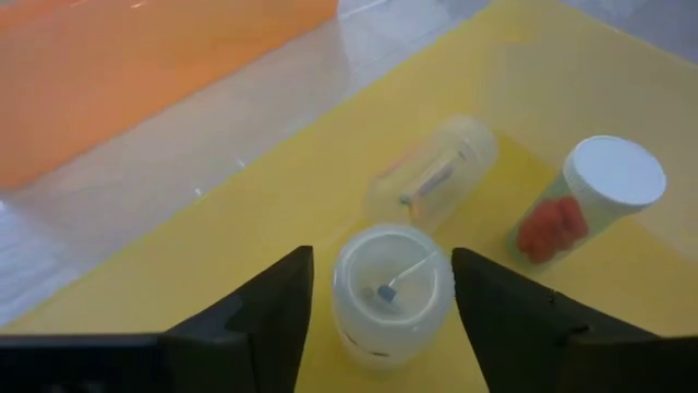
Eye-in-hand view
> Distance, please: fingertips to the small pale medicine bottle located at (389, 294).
Around 1.0cm to the small pale medicine bottle located at (389, 294).
